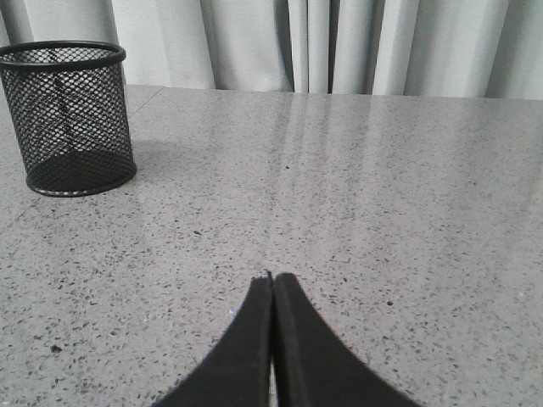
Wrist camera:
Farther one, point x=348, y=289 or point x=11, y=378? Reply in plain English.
point x=348, y=289

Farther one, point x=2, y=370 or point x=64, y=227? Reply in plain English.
point x=64, y=227

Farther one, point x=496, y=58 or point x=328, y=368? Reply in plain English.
point x=496, y=58

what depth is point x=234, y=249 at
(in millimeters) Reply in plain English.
It's roughly 252 millimeters from the lens.

